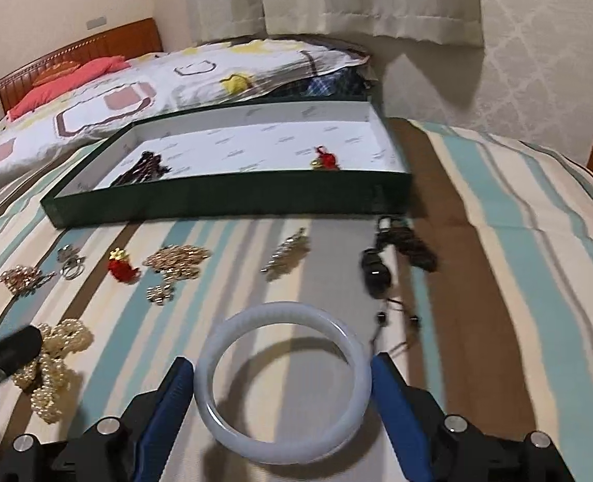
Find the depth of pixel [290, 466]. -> 10.1 centimetres
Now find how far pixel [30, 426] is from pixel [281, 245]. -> 18.9 centimetres
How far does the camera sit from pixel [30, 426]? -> 10.3 centimetres
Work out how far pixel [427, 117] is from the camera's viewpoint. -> 86.1 centimetres
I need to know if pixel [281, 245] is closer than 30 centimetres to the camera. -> yes
